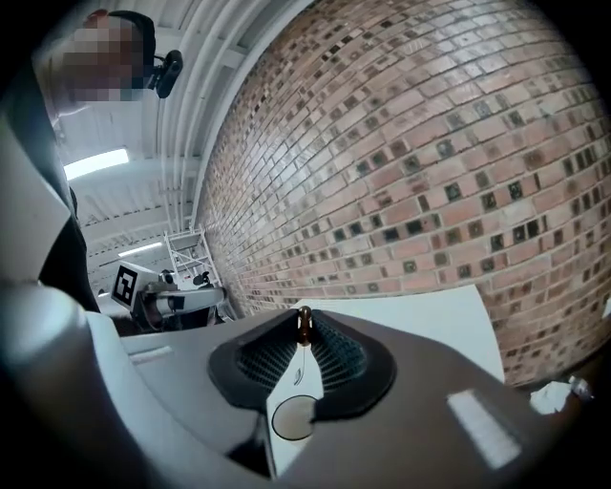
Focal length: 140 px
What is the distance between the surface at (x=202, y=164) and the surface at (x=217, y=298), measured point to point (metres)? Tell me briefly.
About 2.148 m, straight-line.
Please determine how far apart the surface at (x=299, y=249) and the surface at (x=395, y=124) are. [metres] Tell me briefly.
Best guess: 0.653 m.
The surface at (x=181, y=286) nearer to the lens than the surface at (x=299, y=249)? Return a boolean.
false
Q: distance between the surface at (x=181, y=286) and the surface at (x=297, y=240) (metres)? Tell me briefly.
That's roughly 2.235 m.
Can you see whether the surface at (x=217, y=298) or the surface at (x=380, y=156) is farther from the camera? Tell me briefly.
The surface at (x=380, y=156) is farther.
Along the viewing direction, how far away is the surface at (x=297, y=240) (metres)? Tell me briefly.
Depth: 0.731 m.
